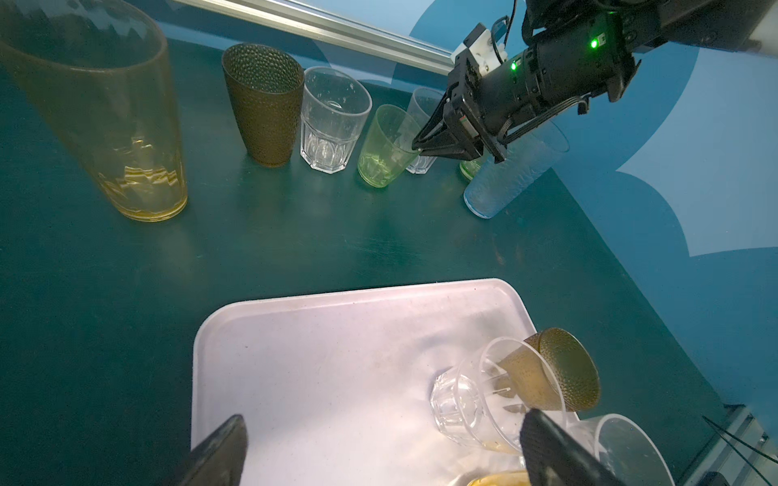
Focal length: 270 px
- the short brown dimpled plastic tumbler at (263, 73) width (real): 7.1 cm
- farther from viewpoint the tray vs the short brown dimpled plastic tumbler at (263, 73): The short brown dimpled plastic tumbler
